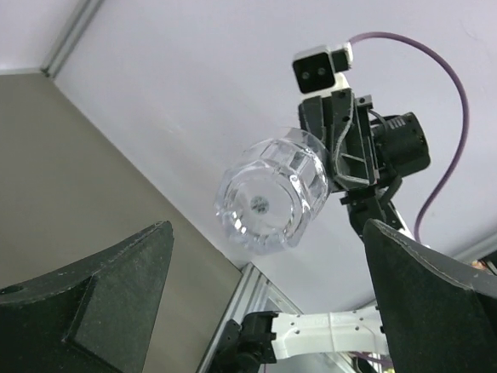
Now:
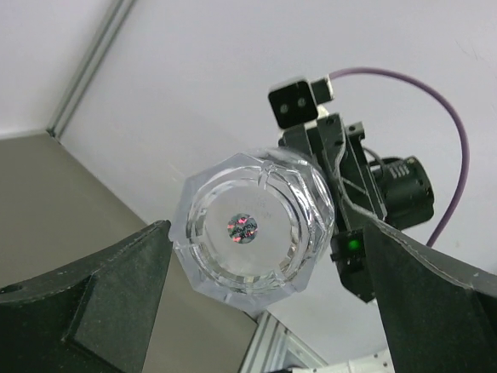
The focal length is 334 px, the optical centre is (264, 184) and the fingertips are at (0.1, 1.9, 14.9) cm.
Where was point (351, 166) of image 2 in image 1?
[354, 136]
